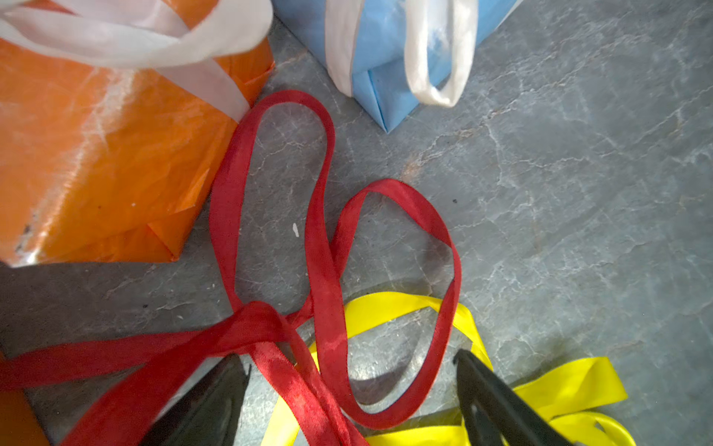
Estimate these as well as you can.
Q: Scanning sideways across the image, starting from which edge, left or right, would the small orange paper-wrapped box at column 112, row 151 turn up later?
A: right
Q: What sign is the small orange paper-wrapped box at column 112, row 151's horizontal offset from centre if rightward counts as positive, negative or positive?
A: negative
